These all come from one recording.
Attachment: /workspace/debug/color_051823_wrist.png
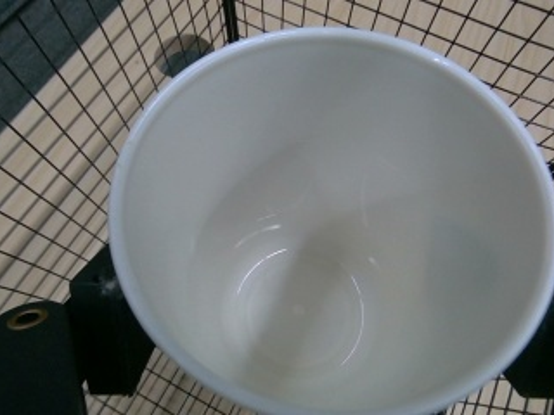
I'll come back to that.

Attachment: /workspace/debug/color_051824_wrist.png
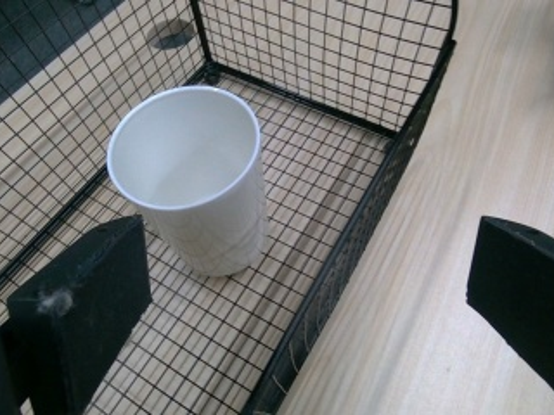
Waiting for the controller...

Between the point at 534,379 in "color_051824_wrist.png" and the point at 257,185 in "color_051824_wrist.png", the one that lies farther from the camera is the point at 534,379 in "color_051824_wrist.png".
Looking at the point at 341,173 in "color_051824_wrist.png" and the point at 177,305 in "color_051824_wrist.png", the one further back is the point at 341,173 in "color_051824_wrist.png".
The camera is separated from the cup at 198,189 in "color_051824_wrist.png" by 26.3 centimetres.
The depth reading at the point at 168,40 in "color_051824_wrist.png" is 39.1 centimetres.
